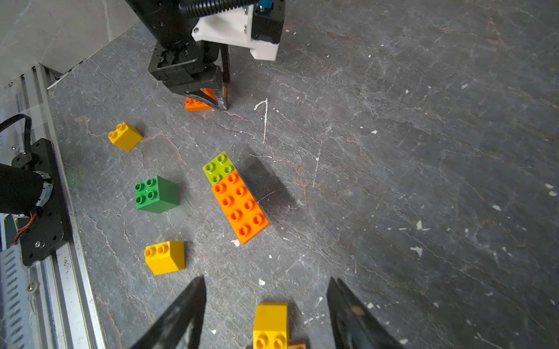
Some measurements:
the yellow brick vertical offset from gripper line, gripper frame	Down 12 cm.
forward gap from the jaw tips along the gripper's axis to the yellow brick	5 cm.
